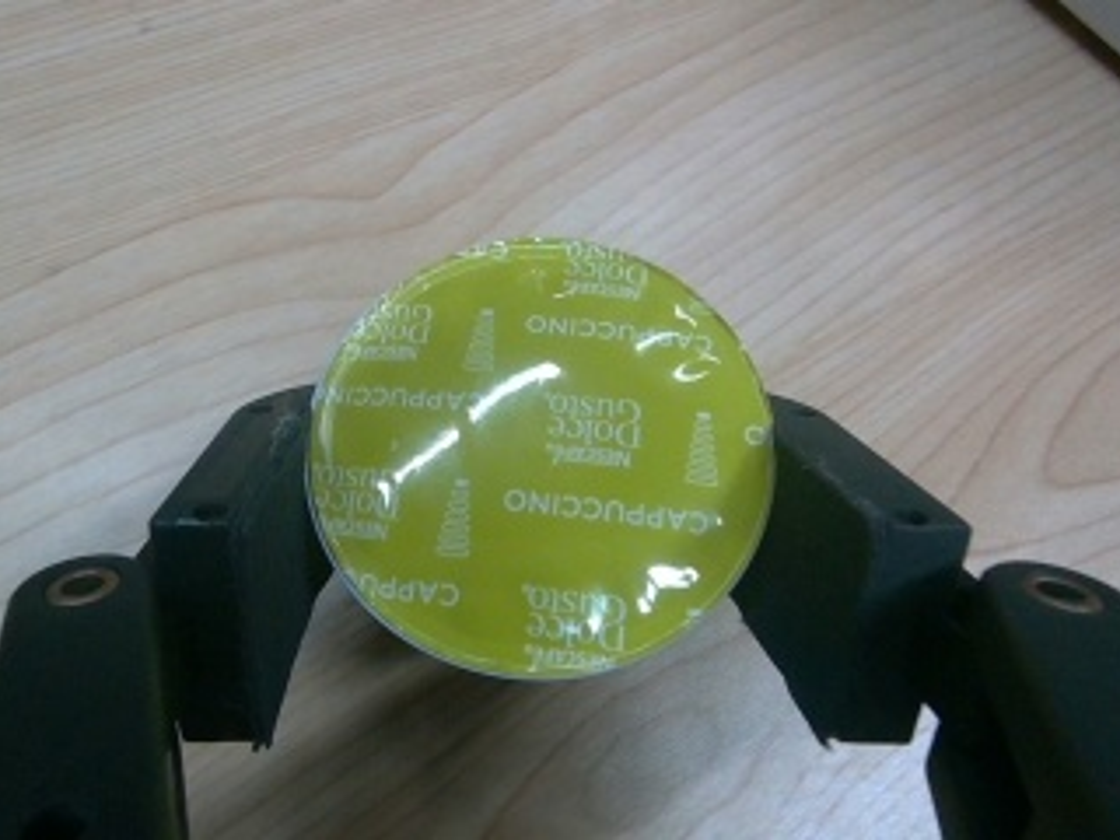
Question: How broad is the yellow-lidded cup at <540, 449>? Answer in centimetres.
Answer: 5.1 centimetres

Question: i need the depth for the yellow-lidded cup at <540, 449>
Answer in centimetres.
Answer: 8.1 centimetres

